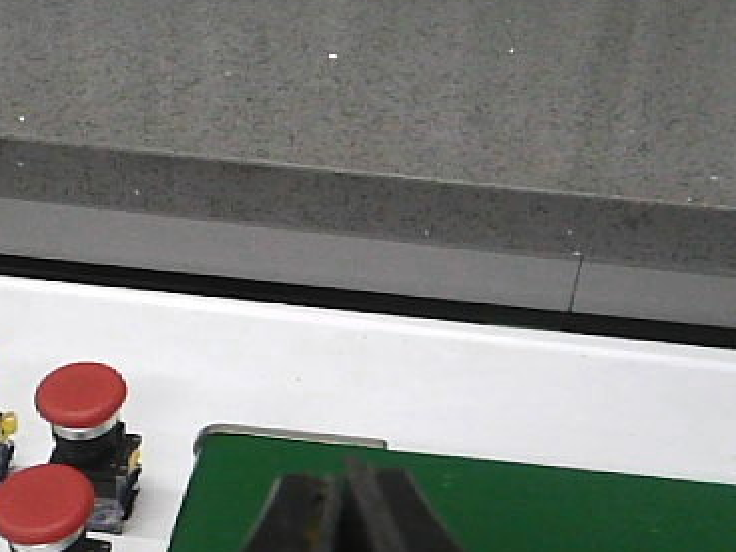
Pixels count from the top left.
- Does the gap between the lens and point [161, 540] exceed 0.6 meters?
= no
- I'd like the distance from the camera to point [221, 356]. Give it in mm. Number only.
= 552
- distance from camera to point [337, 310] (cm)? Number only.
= 60.1
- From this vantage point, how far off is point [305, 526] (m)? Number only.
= 0.102
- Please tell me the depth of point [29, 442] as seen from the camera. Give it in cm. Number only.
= 48.9
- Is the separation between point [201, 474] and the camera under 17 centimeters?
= no
